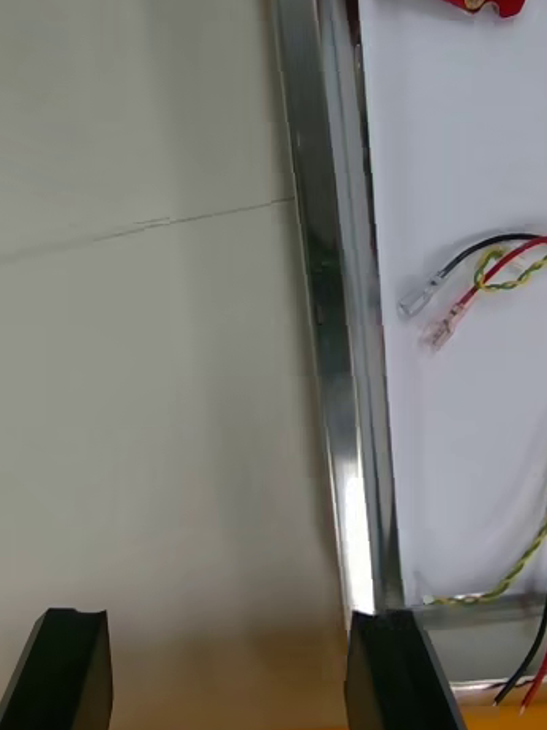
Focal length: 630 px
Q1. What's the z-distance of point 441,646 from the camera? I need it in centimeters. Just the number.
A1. 26.0

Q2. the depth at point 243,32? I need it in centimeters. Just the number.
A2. 18.8

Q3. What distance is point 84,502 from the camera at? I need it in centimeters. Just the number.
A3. 23.5

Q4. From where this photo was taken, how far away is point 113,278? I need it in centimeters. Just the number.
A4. 21.0

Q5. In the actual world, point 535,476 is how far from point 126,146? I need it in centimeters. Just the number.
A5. 18.6

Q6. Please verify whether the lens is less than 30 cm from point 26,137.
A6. yes

